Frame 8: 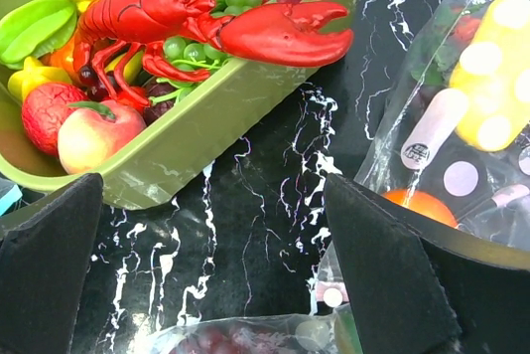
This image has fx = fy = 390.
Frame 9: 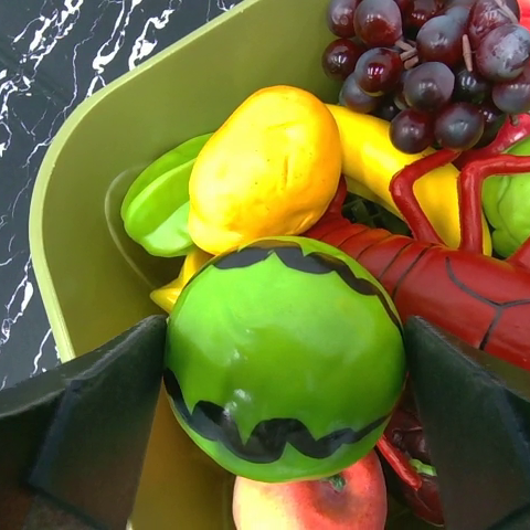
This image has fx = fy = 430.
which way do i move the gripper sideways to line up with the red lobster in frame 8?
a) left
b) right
a
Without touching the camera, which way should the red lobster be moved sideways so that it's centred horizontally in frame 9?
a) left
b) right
a
